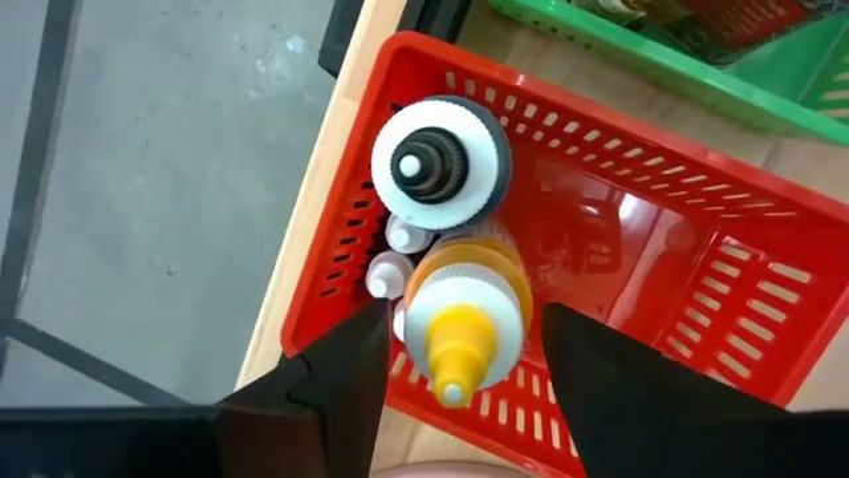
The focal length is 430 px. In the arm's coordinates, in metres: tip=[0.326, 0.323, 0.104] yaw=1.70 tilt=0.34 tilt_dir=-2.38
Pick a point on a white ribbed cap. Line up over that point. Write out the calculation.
White ribbed cap: at (484, 159)
Going straight down, the gripper lands at: (467, 318)
Gap right in the image: about 0.006 m
Gap up in the image: about 0.038 m
Image right, in the arm's axes = (cos(yaw), sin(yaw)) = (cos(1.70), sin(1.70)) = (-0.129, 0.992)
Image up, in the arm's axes = (-sin(yaw), cos(yaw)) = (-0.992, -0.129)
Move = gap right * image right + gap up * image up = 0.006 * (-0.129, 0.992) + 0.038 * (-0.992, -0.129) = (-0.038, 0.001) m
Target = tip + move = (0.326, 0.323) + (-0.038, 0.001) = (0.288, 0.324) m
Distance to move = sqrt((-0.038)^2 + 0.001^2) = 0.038 m
Already lined up (within 0.02 m)? 0.038 >= 0.02, so no
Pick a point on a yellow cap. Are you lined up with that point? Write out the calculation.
Yellow cap: at (464, 319)
Going straight down, the gripper lands at: (467, 318)
Gap right in the image: about 0.003 m
Gap up in the image: about 0.005 m
Image right, in the arm's axes = (cos(yaw), sin(yaw)) = (cos(1.70), sin(1.70)) = (-0.129, 0.992)
Image up, in the arm's axes = (-sin(yaw), cos(yaw)) = (-0.992, -0.129)
Move = gap right * image right + gap up * image up = 0.003 * (-0.129, 0.992) + 0.005 * (-0.992, -0.129) = (-0.005, 0.002) m
Target = tip + move = (0.326, 0.323) + (-0.005, 0.002) = (0.321, 0.325) m
Distance to move = sqrt((-0.005)^2 + 0.002^2) = 0.005 m
Lined up (within 0.02 m)? 0.005 < 0.02, so yes
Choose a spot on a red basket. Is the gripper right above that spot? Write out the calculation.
Red basket: at (691, 278)
Going straight down, the gripper lands at: (467, 318)
Gap right in the image: about 0.084 m
Gap up in the image: about -0.001 m
Image right, in the arm's axes = (cos(yaw), sin(yaw)) = (cos(1.70), sin(1.70)) = (-0.129, 0.992)
Image up, in the arm's axes = (-sin(yaw), cos(yaw)) = (-0.992, -0.129)
Move = gap right * image right + gap up * image up = 0.084 * (-0.129, 0.992) + (-0.001) * (-0.992, -0.129) = (-0.010, 0.083) m
Target = tip + move = (0.326, 0.323) + (-0.010, 0.083) = (0.316, 0.406) m
Distance to move = sqrt((-0.010)^2 + 0.083^2) = 0.084 m
Lined up (within 0.02 m)? 0.084 >= 0.02, so no
